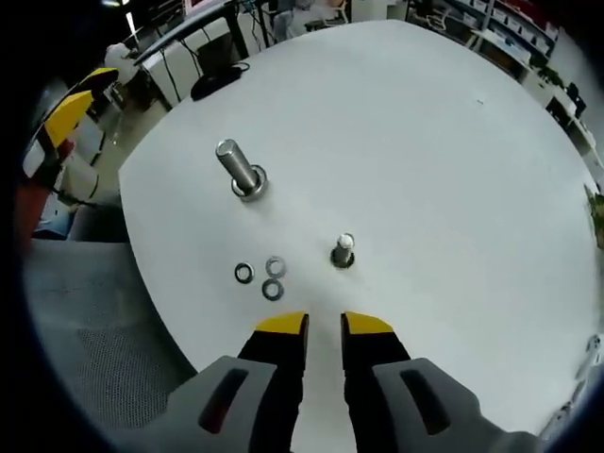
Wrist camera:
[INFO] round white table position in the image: (425, 142)
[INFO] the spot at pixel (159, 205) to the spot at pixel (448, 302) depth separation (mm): 59
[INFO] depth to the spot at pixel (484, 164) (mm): 189
